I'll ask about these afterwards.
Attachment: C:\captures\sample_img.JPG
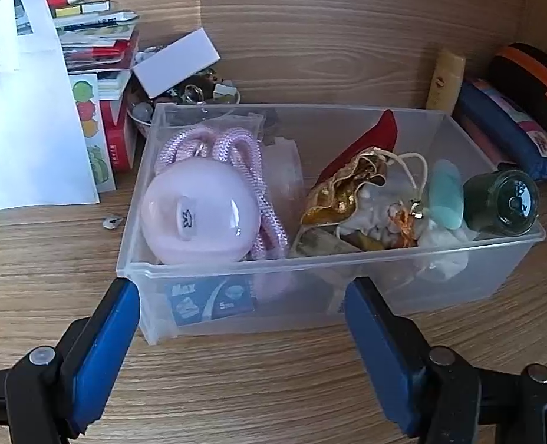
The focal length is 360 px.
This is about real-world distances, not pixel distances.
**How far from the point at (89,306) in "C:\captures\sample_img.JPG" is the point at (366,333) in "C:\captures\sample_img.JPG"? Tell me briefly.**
20.9cm or so.

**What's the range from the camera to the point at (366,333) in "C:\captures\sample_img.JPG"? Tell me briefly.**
Approximately 9.6cm.

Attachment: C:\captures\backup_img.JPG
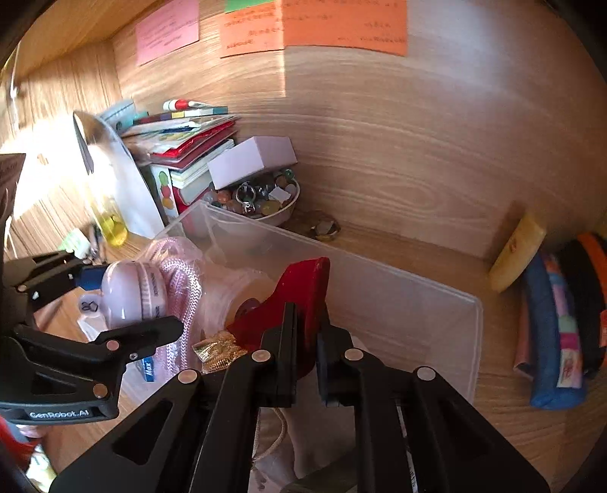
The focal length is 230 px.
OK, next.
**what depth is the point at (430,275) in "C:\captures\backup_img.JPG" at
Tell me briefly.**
Around 23.5cm.

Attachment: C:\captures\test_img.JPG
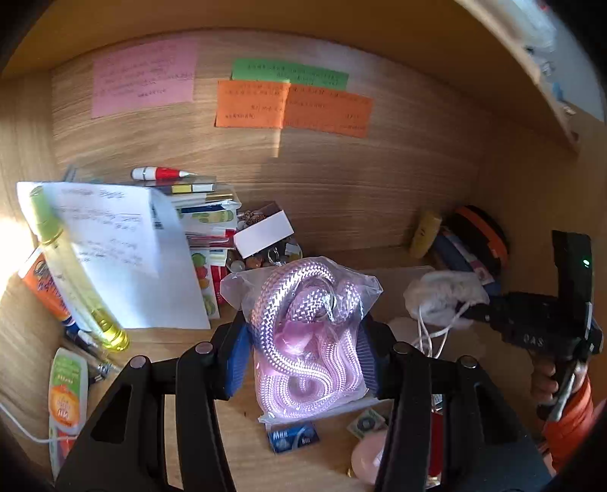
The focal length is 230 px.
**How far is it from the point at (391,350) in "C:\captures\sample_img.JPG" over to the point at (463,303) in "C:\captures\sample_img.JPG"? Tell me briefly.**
Just about 21.8cm.

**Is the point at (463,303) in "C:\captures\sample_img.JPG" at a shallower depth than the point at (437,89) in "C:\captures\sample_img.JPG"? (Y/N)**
Y

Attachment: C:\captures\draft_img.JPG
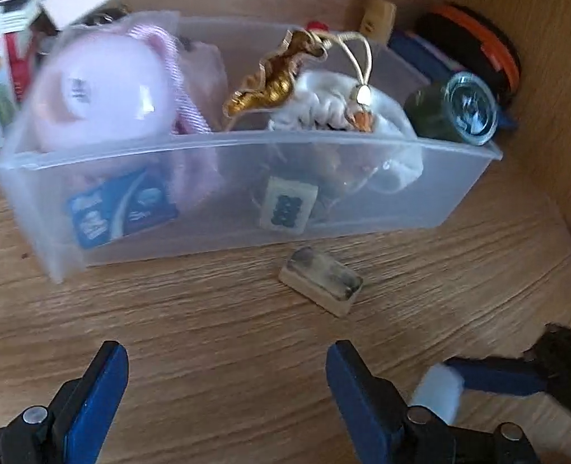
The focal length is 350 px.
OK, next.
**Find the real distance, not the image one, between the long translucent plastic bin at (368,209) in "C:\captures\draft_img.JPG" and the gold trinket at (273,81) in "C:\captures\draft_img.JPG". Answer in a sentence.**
They're about 9.0cm apart.

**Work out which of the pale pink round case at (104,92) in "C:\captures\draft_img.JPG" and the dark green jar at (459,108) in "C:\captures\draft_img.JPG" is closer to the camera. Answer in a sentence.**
The pale pink round case is the nearer one.

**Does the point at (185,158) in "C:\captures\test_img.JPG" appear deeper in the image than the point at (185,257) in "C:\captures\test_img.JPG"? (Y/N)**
Y

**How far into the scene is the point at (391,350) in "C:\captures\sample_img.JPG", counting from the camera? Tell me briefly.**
About 8.0cm from the camera.

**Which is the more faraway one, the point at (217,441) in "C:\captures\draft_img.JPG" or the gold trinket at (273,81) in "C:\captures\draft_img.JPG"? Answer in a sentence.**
That's the gold trinket at (273,81) in "C:\captures\draft_img.JPG".

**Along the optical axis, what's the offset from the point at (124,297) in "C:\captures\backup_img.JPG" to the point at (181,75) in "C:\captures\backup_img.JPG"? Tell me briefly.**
By about 11.0cm.

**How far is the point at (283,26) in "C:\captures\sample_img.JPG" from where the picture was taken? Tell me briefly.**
Close to 34.2cm.

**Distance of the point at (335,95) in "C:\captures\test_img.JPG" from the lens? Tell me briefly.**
25.6cm or so.

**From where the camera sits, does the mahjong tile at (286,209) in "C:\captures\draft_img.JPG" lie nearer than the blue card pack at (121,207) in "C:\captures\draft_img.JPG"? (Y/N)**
N

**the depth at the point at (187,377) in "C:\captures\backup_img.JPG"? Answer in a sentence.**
I'd estimate 6.4cm.

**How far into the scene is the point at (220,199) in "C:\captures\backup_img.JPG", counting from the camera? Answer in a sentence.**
It's 23.8cm away.

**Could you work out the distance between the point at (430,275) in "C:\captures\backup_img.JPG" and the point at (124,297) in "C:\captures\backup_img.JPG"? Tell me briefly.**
Around 28.3cm, point to point.

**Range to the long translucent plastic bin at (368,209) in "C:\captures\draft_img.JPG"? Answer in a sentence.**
I'd estimate 19.9cm.

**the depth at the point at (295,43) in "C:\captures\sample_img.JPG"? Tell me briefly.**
Approximately 35.7cm.

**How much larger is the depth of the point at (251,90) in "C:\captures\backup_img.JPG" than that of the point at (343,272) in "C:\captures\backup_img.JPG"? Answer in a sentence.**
That's about 4.3cm.

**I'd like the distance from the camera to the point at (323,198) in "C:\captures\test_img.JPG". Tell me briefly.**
Depth: 34.0cm.

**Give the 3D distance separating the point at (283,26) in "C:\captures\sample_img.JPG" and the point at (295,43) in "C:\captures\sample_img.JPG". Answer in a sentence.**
My estimate is 2.3cm.

